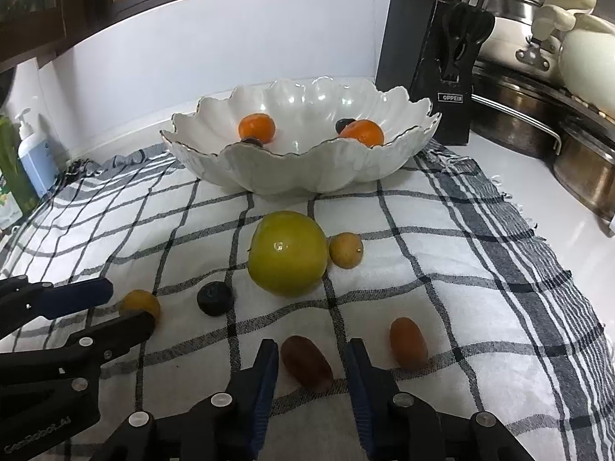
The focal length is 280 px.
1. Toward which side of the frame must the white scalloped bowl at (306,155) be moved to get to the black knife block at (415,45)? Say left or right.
right
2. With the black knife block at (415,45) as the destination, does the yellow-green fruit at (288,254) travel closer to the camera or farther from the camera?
farther
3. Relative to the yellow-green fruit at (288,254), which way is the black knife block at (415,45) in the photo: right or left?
right
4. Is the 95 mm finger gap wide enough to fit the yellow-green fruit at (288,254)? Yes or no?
Yes
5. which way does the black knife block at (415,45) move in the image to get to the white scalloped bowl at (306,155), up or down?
down
